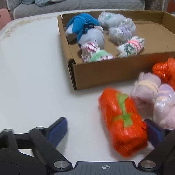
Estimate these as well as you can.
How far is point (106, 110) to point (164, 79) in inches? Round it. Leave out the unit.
4
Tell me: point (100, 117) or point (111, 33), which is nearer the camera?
point (100, 117)
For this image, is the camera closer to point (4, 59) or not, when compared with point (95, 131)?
No.
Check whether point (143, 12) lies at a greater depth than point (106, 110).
Yes.
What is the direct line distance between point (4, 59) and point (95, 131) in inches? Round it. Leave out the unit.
11
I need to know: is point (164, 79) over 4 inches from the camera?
Yes.
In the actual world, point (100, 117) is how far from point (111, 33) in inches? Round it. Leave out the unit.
8
